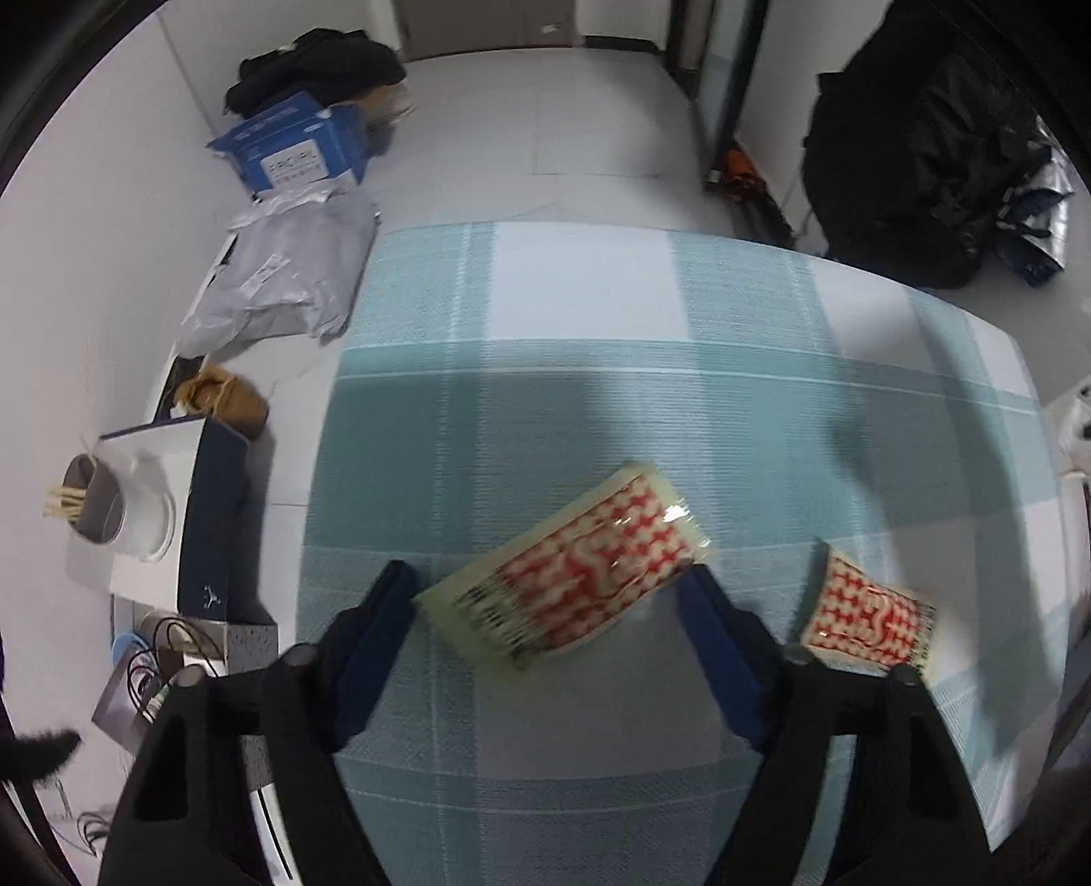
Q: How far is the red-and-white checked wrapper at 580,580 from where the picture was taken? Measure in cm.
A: Around 10.8 centimetres
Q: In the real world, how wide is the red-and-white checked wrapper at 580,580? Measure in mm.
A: Around 34 millimetres
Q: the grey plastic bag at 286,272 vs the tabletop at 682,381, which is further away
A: The grey plastic bag
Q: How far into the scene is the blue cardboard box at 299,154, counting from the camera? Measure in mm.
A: Around 624 millimetres
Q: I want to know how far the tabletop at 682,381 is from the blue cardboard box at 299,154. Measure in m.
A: Around 1.028 metres
